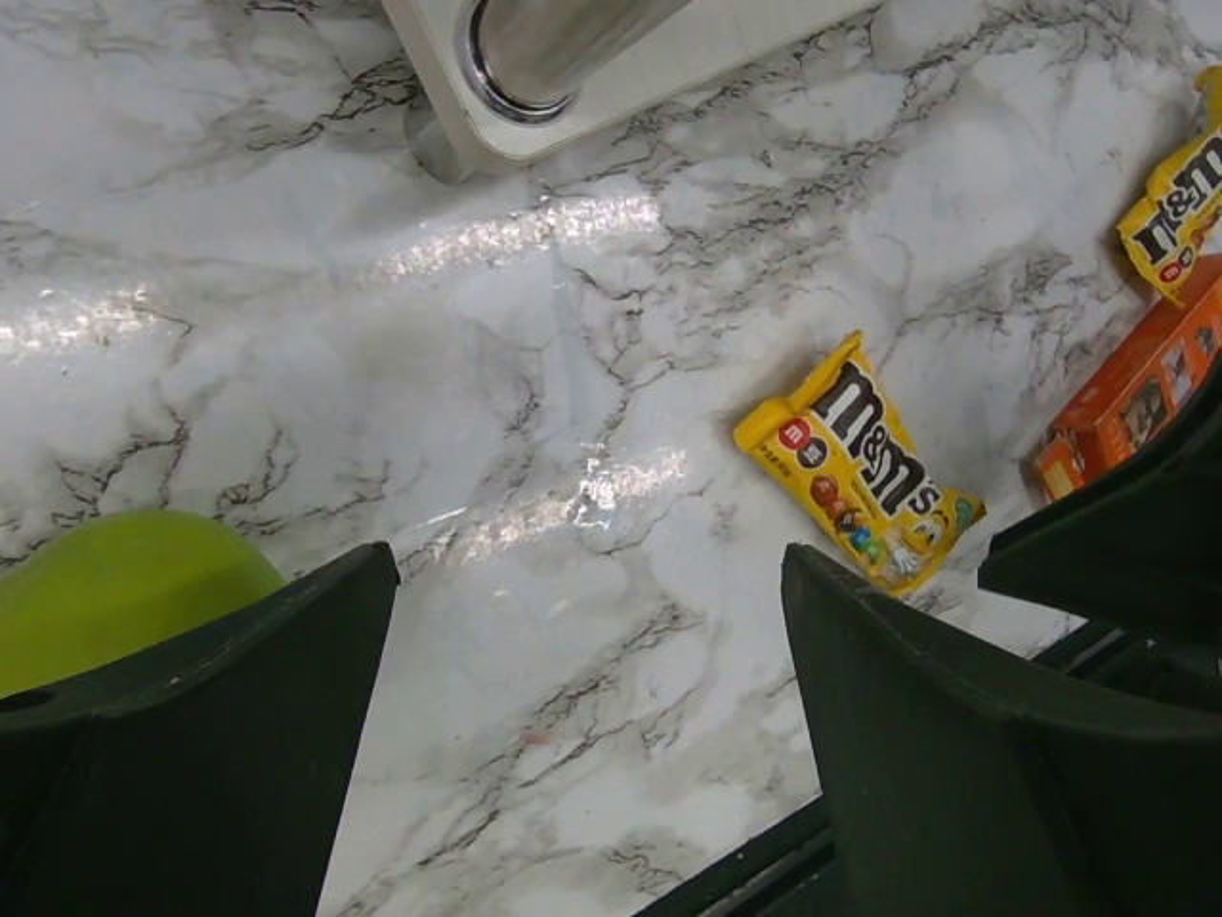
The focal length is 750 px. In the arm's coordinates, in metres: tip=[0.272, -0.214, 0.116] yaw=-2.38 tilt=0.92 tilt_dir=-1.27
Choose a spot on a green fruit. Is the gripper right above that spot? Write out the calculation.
Green fruit: pixel (128, 581)
Where the gripper would land: (436, 505)
Gap right in the image ≈ -0.081 m
Gap up in the image ≈ -0.005 m
Image right, in the arm's axes = (cos(yaw), sin(yaw)) = (cos(-2.38), sin(-2.38)) = (-0.724, -0.690)
Image up, in the arm's axes = (-sin(yaw), cos(yaw)) = (0.690, -0.724)
Move = gap right × image right + gap up × image up = -0.081 × (-0.724, -0.690) + (-0.005) × (0.690, -0.724) = (0.055, 0.060) m
Target = tip + move = (0.272, -0.214) + (0.055, 0.060) = (0.327, -0.154) m
Length of the move = √(0.055² + 0.060²) = 0.081 m
Lined up (within 0.02 m)? 0.081 ≥ 0.02, so no
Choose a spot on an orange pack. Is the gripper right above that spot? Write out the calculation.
Orange pack: pixel (1138, 390)
Where the gripper would land: (436, 505)
Gap right in the image ≈ 0.364 m
Gap up in the image ≈ 0.037 m
Image right, in the arm's axes = (cos(yaw), sin(yaw)) = (cos(-2.38), sin(-2.38)) = (-0.724, -0.690)
Image up, in the arm's axes = (-sin(yaw), cos(yaw)) = (0.690, -0.724)
Move = gap right × image right + gap up × image up = 0.364 × (-0.724, -0.690) + 0.037 × (0.690, -0.724) = (-0.238, -0.278) m
Target = tip + move = (0.272, -0.214) + (-0.238, -0.278) = (0.034, -0.492) m
Length of the move = √((-0.238)² + (-0.278)²) = 0.366 m
Lined up (within 0.02 m)? 0.366 ≥ 0.02, so no
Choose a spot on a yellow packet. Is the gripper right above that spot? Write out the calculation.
Yellow packet: pixel (833, 440)
Where the gripper would land: (436, 505)
Gap right in the image ≈ 0.150 m
Gap up in the image ≈ 0.017 m
Image right, in the arm's axes = (cos(yaw), sin(yaw)) = (cos(-2.38), sin(-2.38)) = (-0.724, -0.690)
Image up, in the arm's axes = (-sin(yaw), cos(yaw)) = (0.690, -0.724)
Move = gap right × image right + gap up × image up = 0.150 × (-0.724, -0.690) + 0.017 × (0.690, -0.724) = (-0.097, -0.116) m
Target = tip + move = (0.272, -0.214) + (-0.097, -0.116) = (0.175, -0.330) m
Length of the move = √((-0.097)² + (-0.116)²) = 0.151 m
Lined up (within 0.02 m)? 0.151 ≥ 0.02, so no
